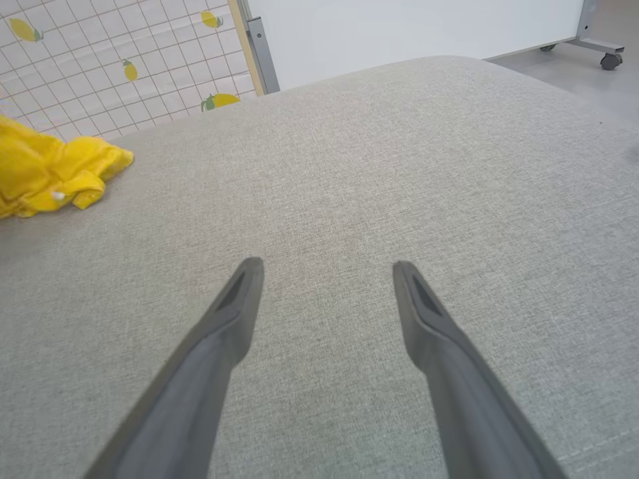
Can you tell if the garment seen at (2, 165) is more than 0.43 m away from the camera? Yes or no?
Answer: No
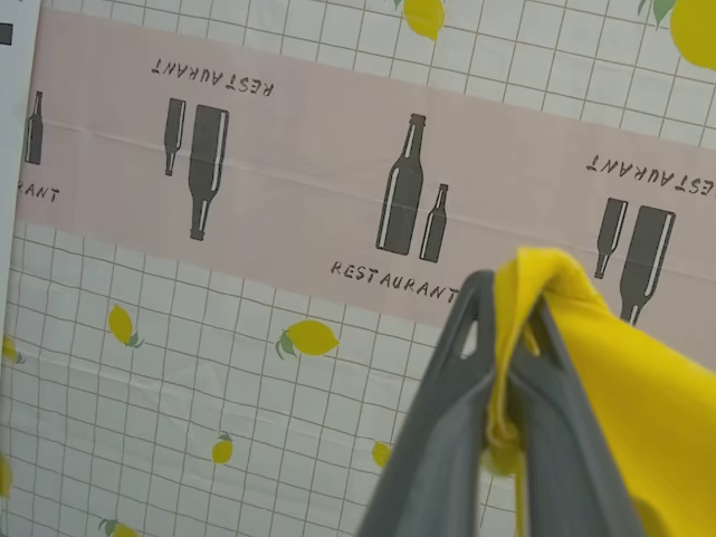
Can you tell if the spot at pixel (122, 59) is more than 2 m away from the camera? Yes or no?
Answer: No
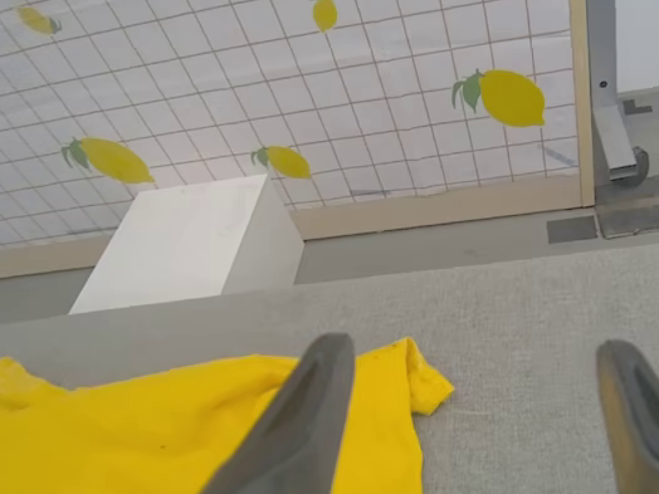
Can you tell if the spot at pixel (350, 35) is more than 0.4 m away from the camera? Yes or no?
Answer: Yes
